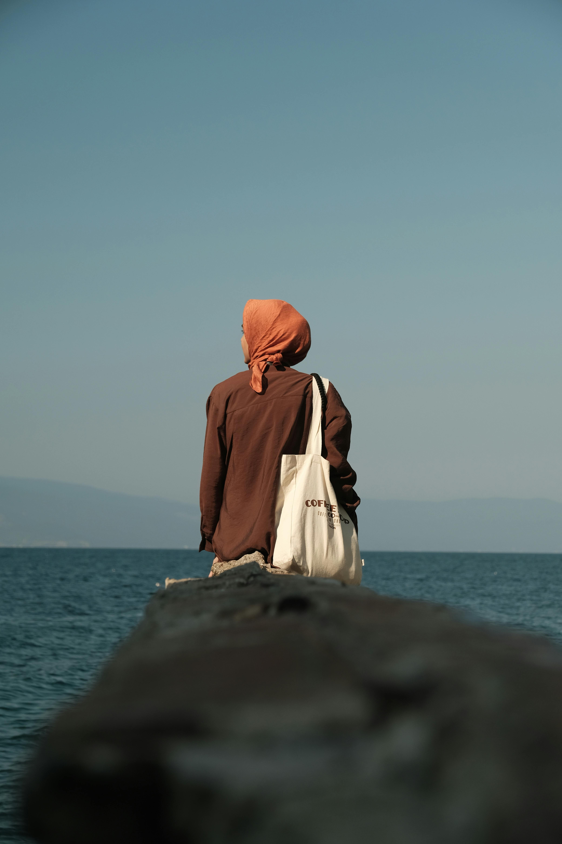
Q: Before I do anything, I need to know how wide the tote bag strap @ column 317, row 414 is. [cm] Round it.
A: My estimate is 3cm.
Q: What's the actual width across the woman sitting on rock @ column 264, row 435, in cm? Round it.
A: About 47cm.
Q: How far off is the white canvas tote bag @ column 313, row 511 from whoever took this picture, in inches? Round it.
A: 136in from the camera.
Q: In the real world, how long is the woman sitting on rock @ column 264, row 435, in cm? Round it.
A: 85cm or so.
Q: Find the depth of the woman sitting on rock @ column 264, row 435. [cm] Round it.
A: Its depth is about 359cm.
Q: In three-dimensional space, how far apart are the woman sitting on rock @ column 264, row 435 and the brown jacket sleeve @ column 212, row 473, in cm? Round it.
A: Somewhere around 24cm.
